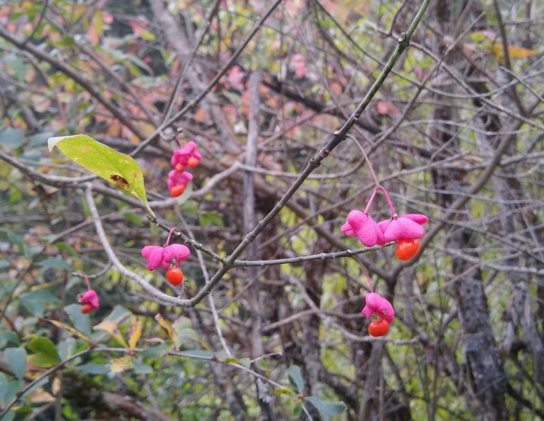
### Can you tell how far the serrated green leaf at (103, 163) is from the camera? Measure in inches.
5.6 in

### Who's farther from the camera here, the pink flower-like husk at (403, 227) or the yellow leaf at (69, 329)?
the yellow leaf

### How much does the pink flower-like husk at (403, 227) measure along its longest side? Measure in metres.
0.015 m

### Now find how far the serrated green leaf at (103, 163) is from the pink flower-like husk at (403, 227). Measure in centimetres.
9.1 cm

